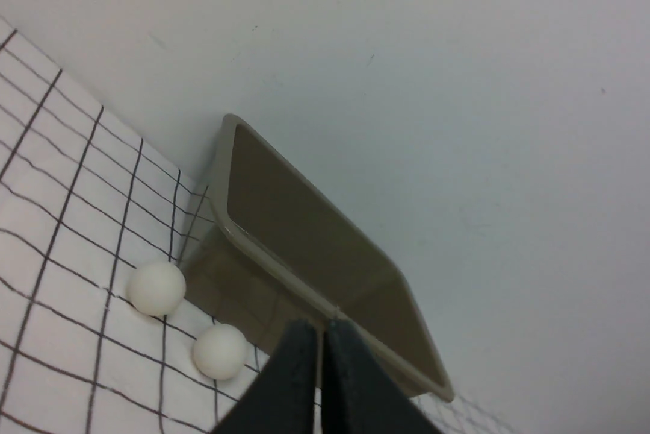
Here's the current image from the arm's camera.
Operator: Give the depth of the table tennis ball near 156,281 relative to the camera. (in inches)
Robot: 16 in
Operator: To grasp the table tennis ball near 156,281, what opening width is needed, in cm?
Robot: 4 cm
